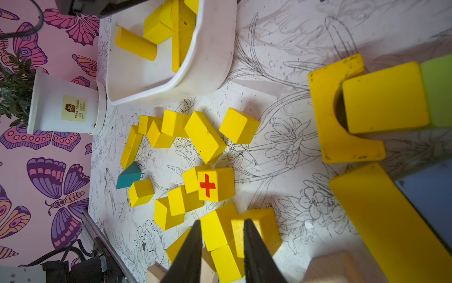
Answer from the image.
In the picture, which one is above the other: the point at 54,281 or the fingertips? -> The fingertips.
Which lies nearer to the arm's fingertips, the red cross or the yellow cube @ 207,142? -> The red cross.
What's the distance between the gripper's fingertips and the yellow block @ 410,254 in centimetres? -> 10cm.
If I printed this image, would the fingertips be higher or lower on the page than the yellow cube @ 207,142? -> Lower.
